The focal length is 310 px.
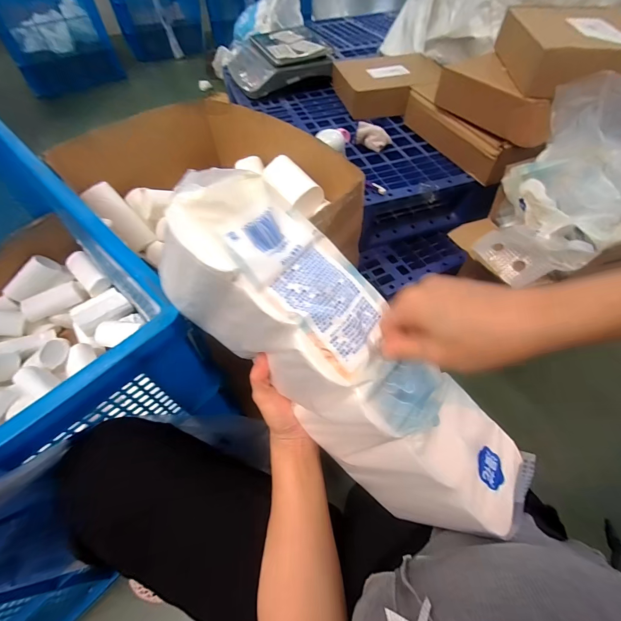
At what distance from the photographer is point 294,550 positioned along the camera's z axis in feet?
0.973

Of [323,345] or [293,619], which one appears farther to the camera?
[293,619]

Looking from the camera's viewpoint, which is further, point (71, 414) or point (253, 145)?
point (253, 145)

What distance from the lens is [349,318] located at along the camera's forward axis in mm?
254

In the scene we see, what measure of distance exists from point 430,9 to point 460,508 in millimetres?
1514

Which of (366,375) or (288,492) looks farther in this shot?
(288,492)

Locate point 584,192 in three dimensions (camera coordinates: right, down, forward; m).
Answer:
(0.470, -0.203, 0.539)

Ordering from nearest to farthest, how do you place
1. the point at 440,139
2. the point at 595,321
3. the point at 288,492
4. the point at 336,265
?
the point at 595,321, the point at 336,265, the point at 288,492, the point at 440,139

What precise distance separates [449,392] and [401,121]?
955mm

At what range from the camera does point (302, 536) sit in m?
0.304

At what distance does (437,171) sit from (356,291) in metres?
0.714

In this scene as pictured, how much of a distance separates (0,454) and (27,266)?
0.796 meters

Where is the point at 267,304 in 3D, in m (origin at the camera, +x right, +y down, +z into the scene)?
(-0.031, -0.005, 0.228)

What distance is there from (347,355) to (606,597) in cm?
20.6

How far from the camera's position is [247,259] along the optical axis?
22.6cm

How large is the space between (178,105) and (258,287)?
2.142ft

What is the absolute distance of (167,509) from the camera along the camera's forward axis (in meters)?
0.324

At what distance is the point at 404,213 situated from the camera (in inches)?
35.99

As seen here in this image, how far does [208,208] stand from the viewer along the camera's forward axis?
0.729 feet

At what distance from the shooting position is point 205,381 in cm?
44.1

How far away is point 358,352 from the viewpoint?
24.9 cm

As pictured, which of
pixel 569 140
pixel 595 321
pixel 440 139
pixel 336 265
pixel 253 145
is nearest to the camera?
pixel 595 321

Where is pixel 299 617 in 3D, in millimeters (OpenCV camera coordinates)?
(-9, 264, 270)
